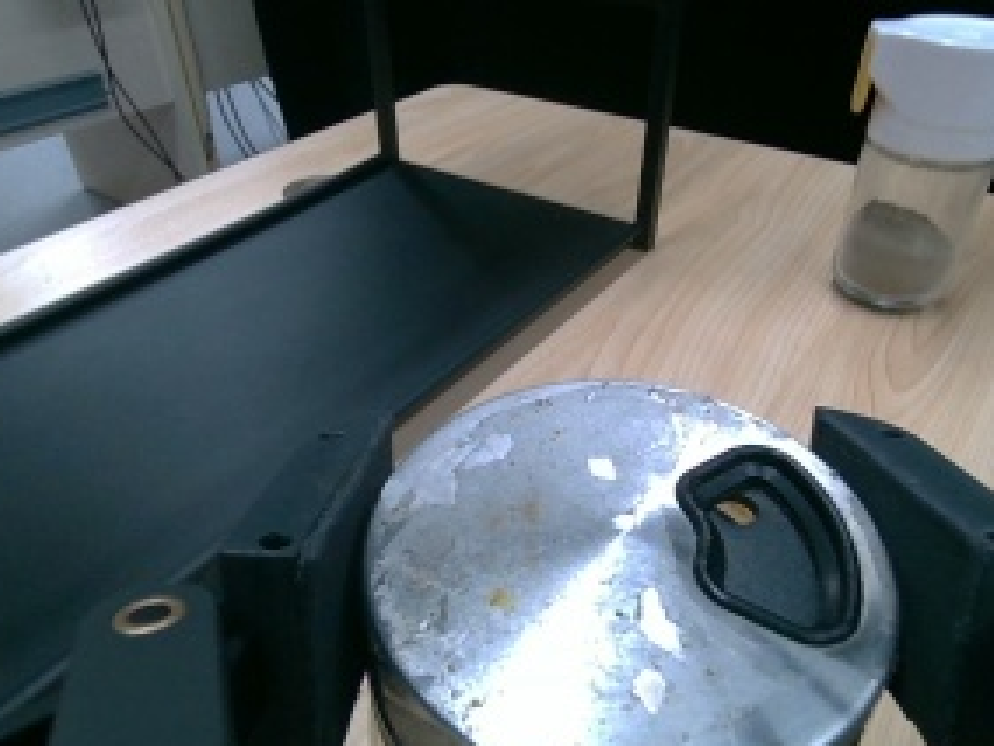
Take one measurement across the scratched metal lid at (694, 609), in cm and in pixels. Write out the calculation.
Real size ≈ 5.0 cm
Opposite edges: (372, 609), (894, 609)
Apparent size = 894 − 372 = 522 px
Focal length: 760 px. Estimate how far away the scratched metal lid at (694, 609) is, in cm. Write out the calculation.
Depth = focal length × real size ÷ apparent size = 760 × 5.0 ÷ 522 = 7.3 cm
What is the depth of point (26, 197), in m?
2.062
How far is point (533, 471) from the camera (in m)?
0.086
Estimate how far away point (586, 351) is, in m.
0.403
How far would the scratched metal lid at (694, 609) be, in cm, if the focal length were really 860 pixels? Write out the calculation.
Depth = focal length × real size ÷ apparent size = 860 × 5.0 ÷ 522 = 8.2 cm
